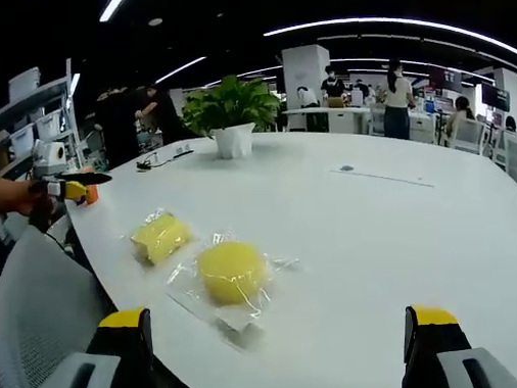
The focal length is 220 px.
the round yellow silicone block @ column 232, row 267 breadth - 0.075 m
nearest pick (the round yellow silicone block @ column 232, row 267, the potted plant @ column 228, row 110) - The round yellow silicone block
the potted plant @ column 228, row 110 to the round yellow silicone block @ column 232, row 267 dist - 0.574 m
